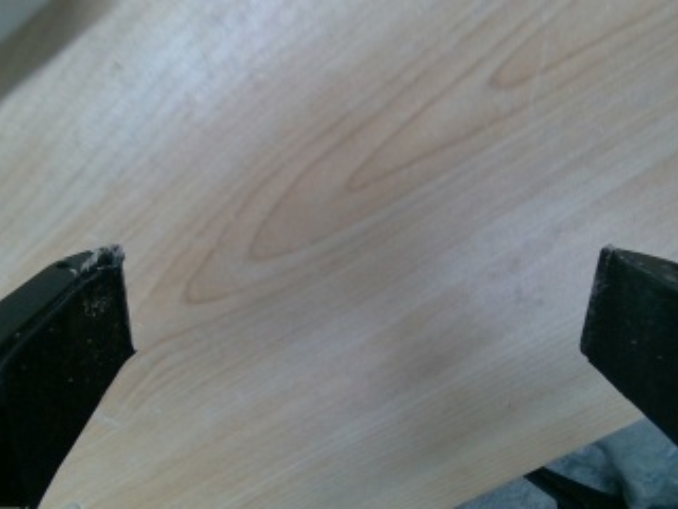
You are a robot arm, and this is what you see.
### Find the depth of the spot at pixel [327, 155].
About 13.8 centimetres

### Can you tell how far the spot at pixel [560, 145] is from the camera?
About 13.7 centimetres

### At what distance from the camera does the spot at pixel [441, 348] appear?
About 15.6 centimetres

